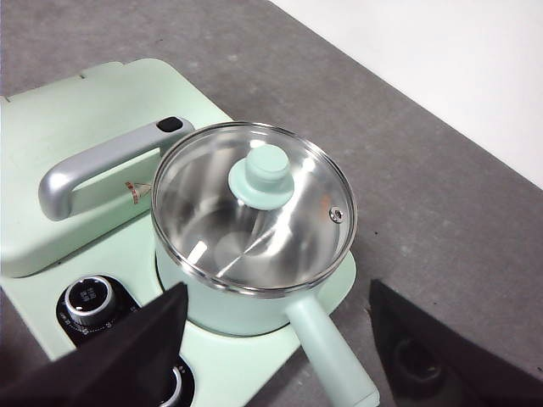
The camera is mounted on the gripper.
Q: What's the fingertip-to-target distance if the target is the mint-green knob located at 260,181?
(A) 5.6 inches (B) 8.4 inches
A: A
Q: Find the left/right offset of the pot handle located at 348,385 relative to the tips of the gripper.
(A) 1.7 inches to the left (B) 1.7 inches to the right
A: B
Q: Does the lid located at 253,205 sit on the left-hand side of the gripper in this picture?
(A) Yes (B) No
A: A
Q: Tell me whether the pot handle located at 348,385 is above or below the gripper axis in the wrist view, and how far.
(A) 5.0 inches down (B) 5.0 inches up
A: A
Q: Still short of the pot handle located at 348,385 after the jaws advance 2 inches straight ahead?
(A) Yes (B) No
A: A
